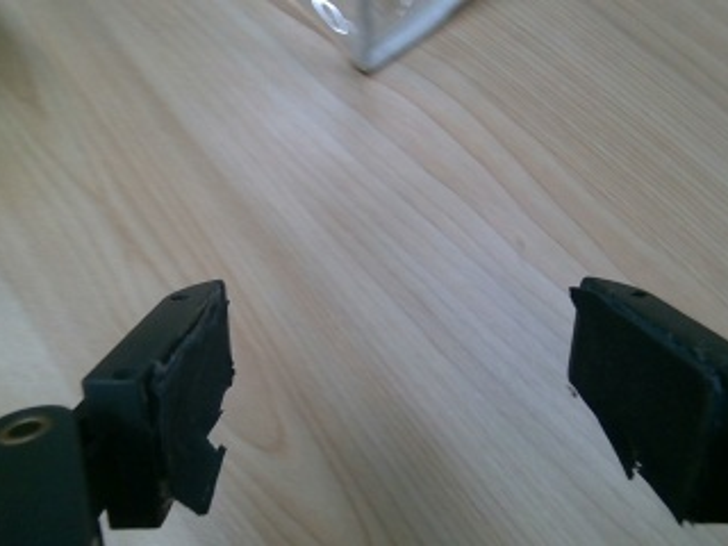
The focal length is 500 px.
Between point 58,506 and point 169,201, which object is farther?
point 169,201

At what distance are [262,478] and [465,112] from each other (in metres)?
0.148

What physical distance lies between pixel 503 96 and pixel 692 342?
0.150m

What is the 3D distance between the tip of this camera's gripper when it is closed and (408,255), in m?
0.056

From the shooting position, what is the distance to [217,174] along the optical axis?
0.174m

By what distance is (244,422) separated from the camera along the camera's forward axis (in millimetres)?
143

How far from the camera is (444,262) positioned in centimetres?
16.6

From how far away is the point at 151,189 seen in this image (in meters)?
0.170

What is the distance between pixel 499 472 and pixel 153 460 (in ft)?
0.352

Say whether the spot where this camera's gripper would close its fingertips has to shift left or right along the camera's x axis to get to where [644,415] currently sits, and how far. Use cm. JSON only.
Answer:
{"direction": "right", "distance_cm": 3.6}

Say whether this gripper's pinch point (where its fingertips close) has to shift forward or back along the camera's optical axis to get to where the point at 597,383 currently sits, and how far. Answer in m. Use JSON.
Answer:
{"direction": "back", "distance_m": 0.024}

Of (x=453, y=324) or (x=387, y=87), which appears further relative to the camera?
(x=387, y=87)

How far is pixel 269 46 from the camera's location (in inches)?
7.82

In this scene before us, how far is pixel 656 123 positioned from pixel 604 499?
0.471 feet

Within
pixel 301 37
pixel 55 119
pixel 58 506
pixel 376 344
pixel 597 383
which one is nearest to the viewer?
pixel 58 506

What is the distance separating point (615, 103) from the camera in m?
0.199

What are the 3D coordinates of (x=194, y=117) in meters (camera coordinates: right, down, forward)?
(-0.063, -0.058, 0.183)

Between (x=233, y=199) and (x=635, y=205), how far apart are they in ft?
0.474

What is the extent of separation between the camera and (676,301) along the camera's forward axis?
167mm

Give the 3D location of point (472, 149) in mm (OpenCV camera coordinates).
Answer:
(40, -46, 185)

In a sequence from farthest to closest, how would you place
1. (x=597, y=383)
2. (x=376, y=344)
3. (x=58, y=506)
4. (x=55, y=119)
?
(x=55, y=119)
(x=376, y=344)
(x=597, y=383)
(x=58, y=506)

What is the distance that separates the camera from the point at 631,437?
0.079 m

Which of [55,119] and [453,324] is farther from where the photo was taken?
[55,119]

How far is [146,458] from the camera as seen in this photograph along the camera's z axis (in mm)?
65

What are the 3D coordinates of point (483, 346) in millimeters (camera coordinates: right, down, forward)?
(37, 23, 156)

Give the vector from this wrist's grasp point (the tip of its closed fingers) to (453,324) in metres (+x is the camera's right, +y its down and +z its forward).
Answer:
(0.021, 0.010, 0.046)

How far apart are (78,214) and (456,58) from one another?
155mm
